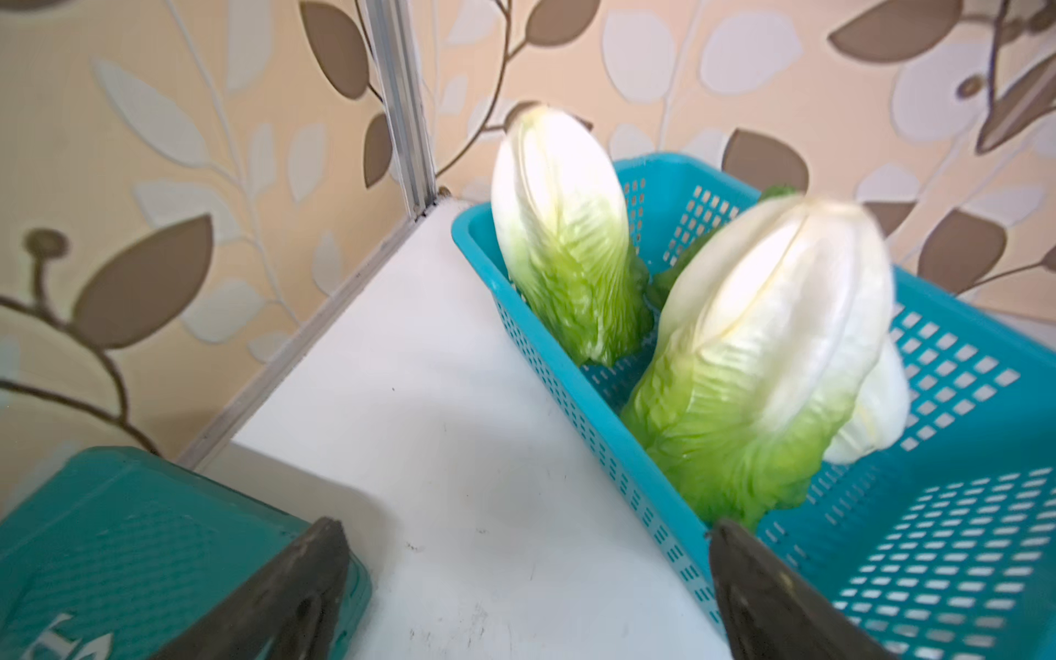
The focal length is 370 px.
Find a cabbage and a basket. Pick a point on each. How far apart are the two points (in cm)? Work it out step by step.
Cabbage: at (559, 207), depth ≈ 25.0 cm
Basket: at (918, 534), depth ≈ 21.2 cm
Gap in the image plane ≈ 27.8 cm
Depth gap = 25.0 − 21.2 = 3.8 cm
Total distance = √(gap in the image plane² + depth gap²) = √(27.8² + 3.8²) = 28.1 cm
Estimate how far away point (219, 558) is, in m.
0.19
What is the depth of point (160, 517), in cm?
19.8
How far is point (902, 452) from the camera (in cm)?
26.5
